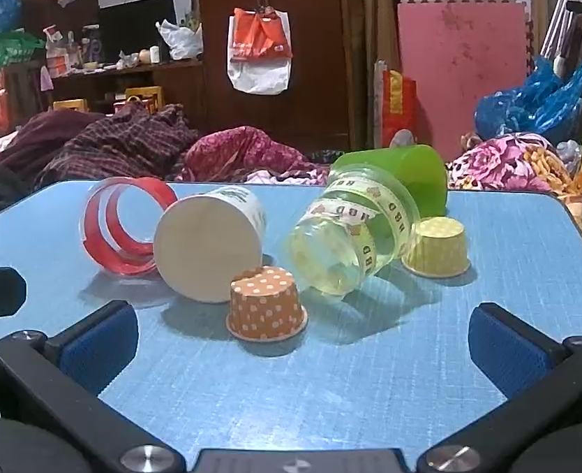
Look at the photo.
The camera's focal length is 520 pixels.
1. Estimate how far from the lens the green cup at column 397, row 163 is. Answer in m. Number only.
0.38
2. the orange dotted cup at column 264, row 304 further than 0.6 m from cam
No.
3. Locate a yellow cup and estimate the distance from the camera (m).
column 437, row 247, 0.34 m
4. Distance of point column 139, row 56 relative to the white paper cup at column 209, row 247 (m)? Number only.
2.66
